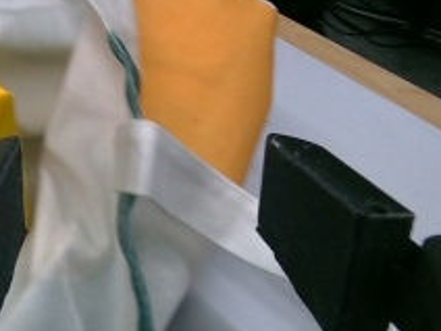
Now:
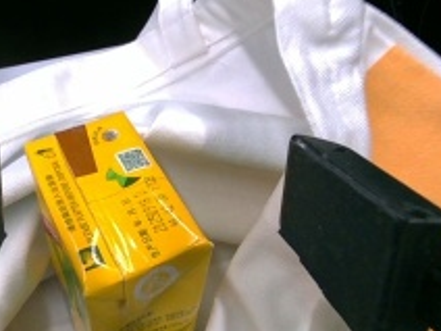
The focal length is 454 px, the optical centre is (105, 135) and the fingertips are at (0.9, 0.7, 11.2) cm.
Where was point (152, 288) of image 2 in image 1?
out of view
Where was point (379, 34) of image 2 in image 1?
out of view
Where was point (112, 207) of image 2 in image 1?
out of view
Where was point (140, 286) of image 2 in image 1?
out of view
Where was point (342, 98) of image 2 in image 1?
out of view
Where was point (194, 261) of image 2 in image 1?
[0, 114]
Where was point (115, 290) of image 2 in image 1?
out of view
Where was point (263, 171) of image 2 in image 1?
[56, 51]
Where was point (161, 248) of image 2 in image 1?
out of view
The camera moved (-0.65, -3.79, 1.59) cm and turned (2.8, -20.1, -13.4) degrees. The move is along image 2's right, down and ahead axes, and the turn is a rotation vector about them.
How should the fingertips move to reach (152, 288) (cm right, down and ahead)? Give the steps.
Same point in image 1: out of view, so can't triangulate
Depth by eye ≈ 13.3 cm
Right of the camera = (x − centre x) × depth ÷ focal length = (152 − 105) × 13.3 ÷ 454 = 1.4 cm
Down from the camera = (y − centre y) × depth ÷ focal length = (288 − 135) × 13.3 ÷ 454 = 4.5 cm
From the fingertips = (right, down, depth) − fingertips = (1.4, 4.5, 13.3) − (0.9, 0.7, 11.2) = (0.5, 3.8, 2.1) cm
Between the fingers? no
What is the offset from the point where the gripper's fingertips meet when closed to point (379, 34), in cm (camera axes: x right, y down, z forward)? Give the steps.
Same point in image 1: out of view, so can't triangulate
Depth by eye ≈ 18.2 cm
Right of the camera = (x − centre x) × depth ÷ focal length = (379 − 105) × 18.2 ÷ 454 = 11.0 cm
Down from the camera = (y − centre y) × depth ÷ focal length = (34 − 135) × 18.2 ÷ 454 = -4.0 cm
From the fingertips = (right, down, depth) − fingertips = (11.0, -4.0, 18.2) − (0.9, 0.7, 11.2) = (10.1, -4.7, 7.0) cm
Between the fingers? no
